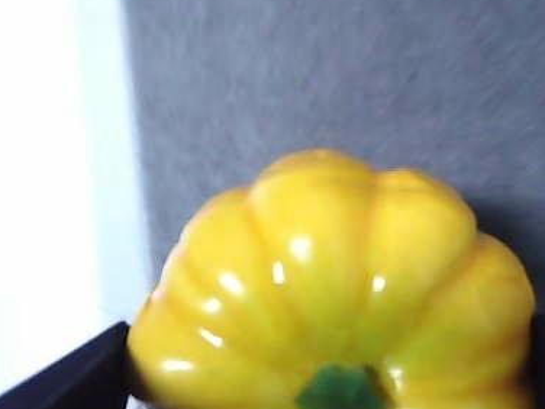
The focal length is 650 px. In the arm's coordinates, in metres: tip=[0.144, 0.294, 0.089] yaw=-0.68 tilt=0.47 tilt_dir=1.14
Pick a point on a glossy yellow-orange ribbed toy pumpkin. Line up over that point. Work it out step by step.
Glossy yellow-orange ribbed toy pumpkin: pixel (339, 396)
Spot straight below the gripper: (334, 342)
Error right in the picture ≈ 0.003 m
Error up in the picture ≈ -0.007 m
Picture right, in the arm's axes = (cos(yaw), sin(yaw)) = (cos(-0.68), sin(-0.68)) = (0.778, -0.629)
Picture up, in the arm's axes = (-sin(yaw), cos(yaw)) = (0.629, 0.778)
Move = error right × picture right + error up × picture up = 0.003 × (0.778, -0.629) + (-0.007) × (0.629, 0.778) = (-0.002, -0.007) m
Target = tip + move = (0.144, 0.294) + (-0.002, -0.007) = (0.142, 0.287) m
Length of the move = √((-0.002)² + (-0.007)²) = 0.007 m
Lined up already (within 0.02 m)? 0.007 < 0.02, so yes
